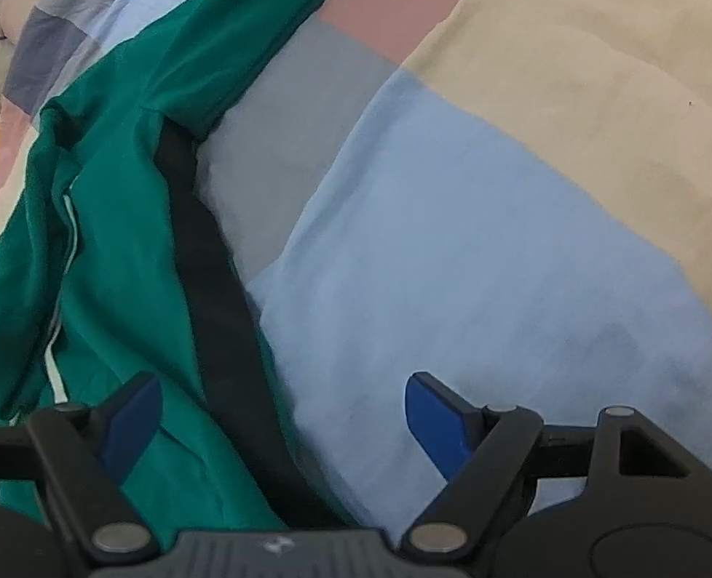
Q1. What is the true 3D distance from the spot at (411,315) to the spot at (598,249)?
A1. The 3D distance between the spot at (411,315) and the spot at (598,249) comes to 8.0 cm.

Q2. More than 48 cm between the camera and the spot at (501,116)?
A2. no

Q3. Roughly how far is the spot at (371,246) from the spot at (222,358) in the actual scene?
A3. As the crow flies, the spot at (371,246) to the spot at (222,358) is 9.2 cm.

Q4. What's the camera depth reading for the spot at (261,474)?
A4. From the lens, the spot at (261,474) is about 22.4 cm away.

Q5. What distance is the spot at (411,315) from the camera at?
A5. The spot at (411,315) is at a depth of 22.0 cm.

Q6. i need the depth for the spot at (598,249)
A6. The spot at (598,249) is at a depth of 17.7 cm.

